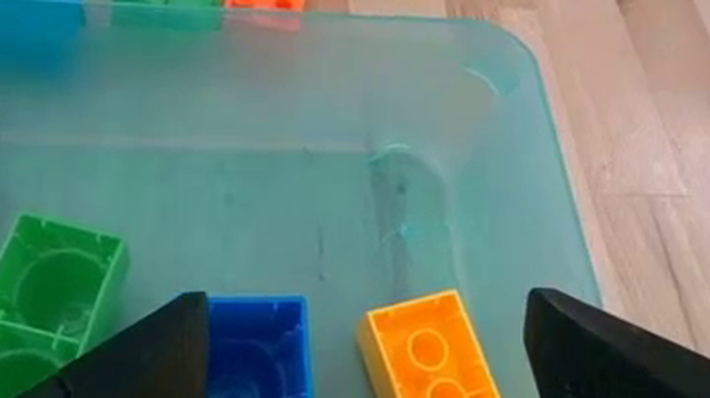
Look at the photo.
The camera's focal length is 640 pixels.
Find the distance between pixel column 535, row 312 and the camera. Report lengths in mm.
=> 105 millimeters
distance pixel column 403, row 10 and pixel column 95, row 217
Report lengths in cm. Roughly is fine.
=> 17 centimeters
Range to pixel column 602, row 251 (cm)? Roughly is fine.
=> 26 centimeters
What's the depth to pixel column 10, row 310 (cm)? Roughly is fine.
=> 17 centimeters
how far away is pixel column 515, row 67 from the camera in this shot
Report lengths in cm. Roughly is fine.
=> 21 centimeters
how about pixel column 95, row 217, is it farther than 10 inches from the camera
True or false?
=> false
